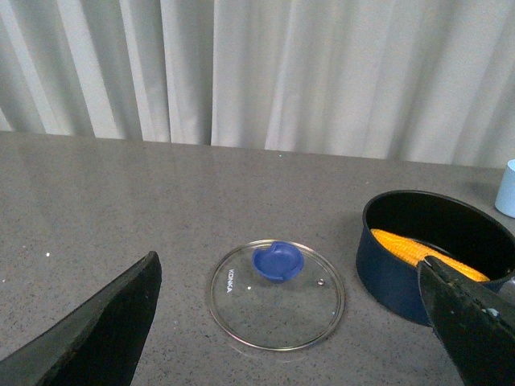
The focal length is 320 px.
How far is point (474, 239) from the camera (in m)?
0.414
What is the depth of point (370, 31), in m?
0.588
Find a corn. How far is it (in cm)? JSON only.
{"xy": [410, 251], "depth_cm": 38.5}
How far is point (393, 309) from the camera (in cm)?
37.2
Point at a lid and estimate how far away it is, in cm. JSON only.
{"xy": [276, 295], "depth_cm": 39.3}
